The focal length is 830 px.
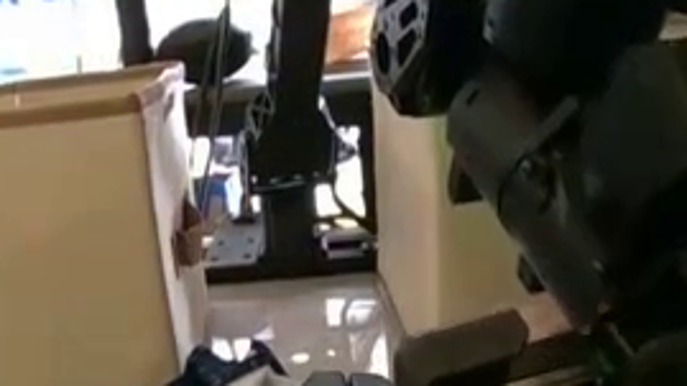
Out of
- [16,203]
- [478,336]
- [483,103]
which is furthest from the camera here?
[16,203]

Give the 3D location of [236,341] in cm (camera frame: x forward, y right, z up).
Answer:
(62.5, -8.3, -11.5)

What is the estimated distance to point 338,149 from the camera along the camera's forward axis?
0.75 meters

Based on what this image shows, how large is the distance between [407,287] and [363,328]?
0.08m

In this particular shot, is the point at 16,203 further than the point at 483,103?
Yes

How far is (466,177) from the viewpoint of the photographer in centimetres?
34.0

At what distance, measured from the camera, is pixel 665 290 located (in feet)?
0.81

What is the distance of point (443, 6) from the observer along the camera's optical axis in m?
0.33

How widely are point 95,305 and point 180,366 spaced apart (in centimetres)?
5.9

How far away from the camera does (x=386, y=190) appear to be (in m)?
0.63

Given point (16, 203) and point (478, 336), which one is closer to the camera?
point (478, 336)

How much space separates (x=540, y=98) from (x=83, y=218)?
0.811 ft

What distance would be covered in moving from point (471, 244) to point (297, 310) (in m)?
0.26

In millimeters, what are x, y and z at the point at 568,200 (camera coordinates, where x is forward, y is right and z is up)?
(267, 69, -3)

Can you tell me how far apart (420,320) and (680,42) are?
0.33 meters

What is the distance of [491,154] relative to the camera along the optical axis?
0.30m

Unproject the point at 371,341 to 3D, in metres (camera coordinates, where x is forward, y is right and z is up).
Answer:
(0.607, 0.019, -0.110)

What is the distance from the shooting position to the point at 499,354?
0.23m

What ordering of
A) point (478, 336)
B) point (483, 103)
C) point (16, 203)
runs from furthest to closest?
1. point (16, 203)
2. point (483, 103)
3. point (478, 336)

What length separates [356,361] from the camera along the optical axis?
0.57 m

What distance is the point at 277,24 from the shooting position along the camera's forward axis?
640 millimetres

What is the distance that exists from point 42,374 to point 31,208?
98mm
